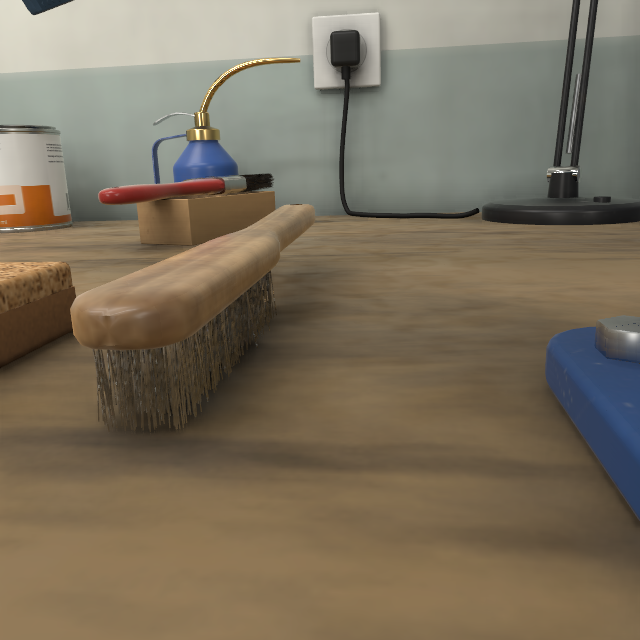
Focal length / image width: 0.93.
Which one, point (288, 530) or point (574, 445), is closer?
point (288, 530)

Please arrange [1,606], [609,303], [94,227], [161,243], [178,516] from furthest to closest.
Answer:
[94,227] > [161,243] > [609,303] > [178,516] > [1,606]

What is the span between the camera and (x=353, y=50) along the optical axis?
0.714 meters

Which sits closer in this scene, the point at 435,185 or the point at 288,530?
the point at 288,530

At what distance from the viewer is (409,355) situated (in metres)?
0.202

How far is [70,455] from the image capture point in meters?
0.138

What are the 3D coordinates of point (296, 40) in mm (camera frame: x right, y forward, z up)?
(-30, 750, 351)

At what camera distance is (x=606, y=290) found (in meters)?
0.290

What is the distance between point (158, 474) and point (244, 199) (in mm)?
480

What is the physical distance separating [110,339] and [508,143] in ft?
2.342

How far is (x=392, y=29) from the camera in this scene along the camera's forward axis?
0.733 meters

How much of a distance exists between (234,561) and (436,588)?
0.033 metres

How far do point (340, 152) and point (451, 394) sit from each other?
63.2 centimetres

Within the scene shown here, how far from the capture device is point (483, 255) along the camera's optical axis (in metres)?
0.411

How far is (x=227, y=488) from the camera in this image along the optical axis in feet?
0.399

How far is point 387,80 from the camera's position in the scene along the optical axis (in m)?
0.748

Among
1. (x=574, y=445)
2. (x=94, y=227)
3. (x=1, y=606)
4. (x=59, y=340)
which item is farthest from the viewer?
(x=94, y=227)

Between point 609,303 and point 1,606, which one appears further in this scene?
point 609,303

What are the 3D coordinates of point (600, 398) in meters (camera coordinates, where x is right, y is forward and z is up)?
(0.059, 0.126, -0.017)

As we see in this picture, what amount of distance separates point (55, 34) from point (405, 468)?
0.856m

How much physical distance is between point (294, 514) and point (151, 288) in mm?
65

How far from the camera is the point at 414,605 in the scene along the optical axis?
8.8cm

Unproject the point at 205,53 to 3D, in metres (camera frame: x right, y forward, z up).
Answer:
(-0.147, 0.768, 0.343)
